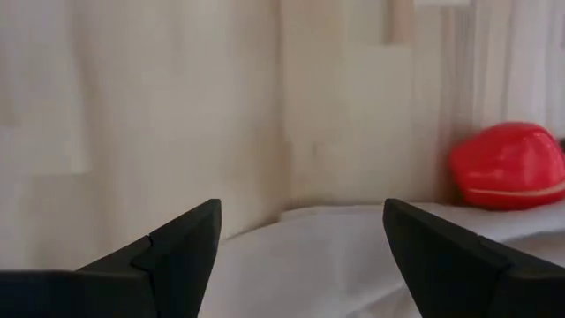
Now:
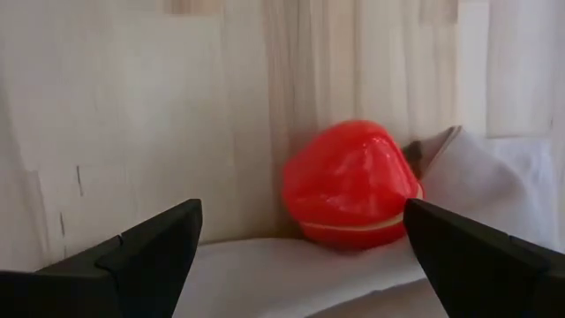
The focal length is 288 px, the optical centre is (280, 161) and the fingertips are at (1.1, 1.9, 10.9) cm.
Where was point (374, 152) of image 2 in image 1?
[534, 143]
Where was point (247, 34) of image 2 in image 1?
[429, 60]
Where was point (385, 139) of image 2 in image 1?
[544, 133]
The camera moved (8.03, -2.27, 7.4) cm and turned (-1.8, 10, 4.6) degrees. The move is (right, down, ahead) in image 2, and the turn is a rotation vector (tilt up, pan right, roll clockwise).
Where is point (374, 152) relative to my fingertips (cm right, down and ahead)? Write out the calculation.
In image 1: (534, 143)
Lens distortion: small
Without the rotation = (534, 143) rotated by (1.8, -10, -4.6) degrees = (454, 121)
Shift in x = 454 - 374 = 80 px
Pixels from centre = 454 - 280 = 174 px
Depth = (focal length · move right - pixels from centre · move ahead) / shift = (288 · 8.03 - 174 · 7.4) / 80 = (2312.64 - 1287.6) / 80 = 1025.04 / 80 = 12.8 cm
Right of the camera = (x - centre x) · depth / focal length = (374 - 280) · 12.8 / 288 = 4.2 cm
Down from the camera = (y - centre y) · depth / focal length = (152 - 161) · 12.8 / 288 = -0.4 cm
From the fingertips = (right, down, depth) - fingertips = (4.2, -0.4, 12.8) - (1.1, 1.9, 10.9) = (3.1, -2.3, 1.9) cm
Between the fingers? no
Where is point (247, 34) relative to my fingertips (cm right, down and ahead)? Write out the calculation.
In image 1: (429, 60)
Lens distortion: small
Without the rotation = (429, 60) rotated by (1.8, -10, -4.6) degrees = (363, 48)
Shift in x = 363 - 247 = 116 px
Pixels from centre = 363 - 280 = 83 px
Depth = (focal length · move right - pixels from centre · move ahead) / shift = (288 · 8.03 - 83 · 7.4) / 116 = (2312.64 - 614.2) / 116 = 1698.44 / 116 = 14.6 cm
Right of the camera = (x - centre x) · depth / focal length = (247 - 280) · 14.6 / 288 = -1.7 cm
Down from the camera = (y - centre y) · depth / focal length = (34 - 161) · 14.6 / 288 = -6.4 cm
From the fingertips = (right, down, depth) - fingertips = (-1.7, -6.4, 14.6) - (1.1, 1.9, 10.9) = (-2.8, -8.3, 3.7) cm
Between the fingers? no
